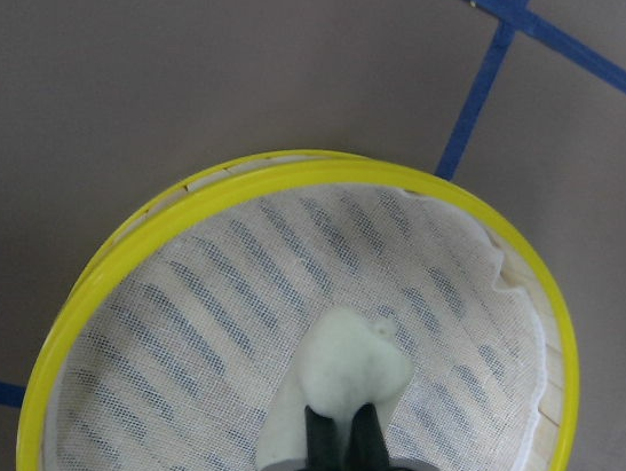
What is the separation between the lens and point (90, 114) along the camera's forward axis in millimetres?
209

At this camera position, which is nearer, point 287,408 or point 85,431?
point 287,408

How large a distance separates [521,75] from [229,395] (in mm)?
202

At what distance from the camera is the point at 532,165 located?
271mm

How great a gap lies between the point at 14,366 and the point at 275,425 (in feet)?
0.419

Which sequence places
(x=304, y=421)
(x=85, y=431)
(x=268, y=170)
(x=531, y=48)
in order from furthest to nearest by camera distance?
(x=531, y=48), (x=85, y=431), (x=268, y=170), (x=304, y=421)

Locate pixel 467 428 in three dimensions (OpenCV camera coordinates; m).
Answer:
(0.075, 0.094, 0.257)

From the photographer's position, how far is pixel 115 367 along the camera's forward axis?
0.202 meters

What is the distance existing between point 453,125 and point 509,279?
0.251ft

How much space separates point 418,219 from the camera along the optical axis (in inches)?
8.92

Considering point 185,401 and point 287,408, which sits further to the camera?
point 185,401

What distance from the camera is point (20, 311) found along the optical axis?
0.706ft

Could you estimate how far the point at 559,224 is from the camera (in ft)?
0.929

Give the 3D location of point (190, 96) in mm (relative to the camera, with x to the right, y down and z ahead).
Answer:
(-51, -57, 219)

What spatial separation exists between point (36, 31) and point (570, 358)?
25.7cm

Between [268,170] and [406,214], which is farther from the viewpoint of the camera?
[406,214]

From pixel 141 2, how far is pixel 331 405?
0.167 meters

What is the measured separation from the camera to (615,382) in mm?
318

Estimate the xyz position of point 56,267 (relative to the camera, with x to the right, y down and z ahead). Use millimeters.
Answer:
(-106, 13, 216)

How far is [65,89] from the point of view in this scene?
0.673ft

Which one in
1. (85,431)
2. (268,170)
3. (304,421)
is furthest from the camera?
(85,431)

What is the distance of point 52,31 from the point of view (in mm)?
200

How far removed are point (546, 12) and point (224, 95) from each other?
0.160 meters
